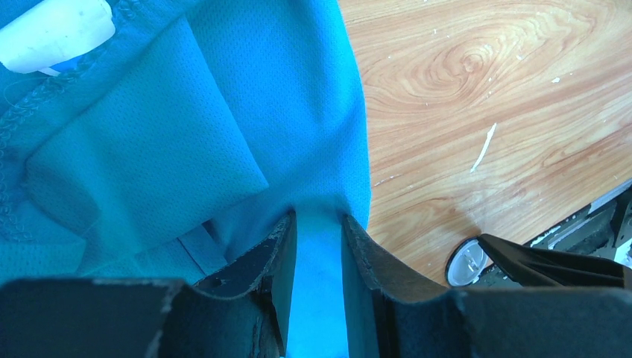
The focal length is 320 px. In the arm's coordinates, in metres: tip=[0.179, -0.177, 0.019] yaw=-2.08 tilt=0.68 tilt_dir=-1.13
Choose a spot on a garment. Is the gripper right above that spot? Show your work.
Garment: pixel (198, 127)
Going straight down, the gripper lands at: (317, 218)
Gap right in the picture ≈ -0.049 m
Gap up in the picture ≈ 0.048 m
Picture right, in the arm's axes = (cos(yaw), sin(yaw)) = (cos(-2.08), sin(-2.08)) = (-0.487, -0.873)
Picture up, in the arm's axes = (-sin(yaw), cos(yaw)) = (0.873, -0.487)
Move = gap right × picture right + gap up × picture up = -0.049 × (-0.487, -0.873) + 0.048 × (0.873, -0.487) = (0.066, 0.019) m
Target = tip + move = (0.179, -0.177) + (0.066, 0.019) = (0.245, -0.158) m
Distance to move = √(0.066² + 0.019²) = 0.069 m
Lined up (within 0.02 m)? 0.069 ≥ 0.02, so no
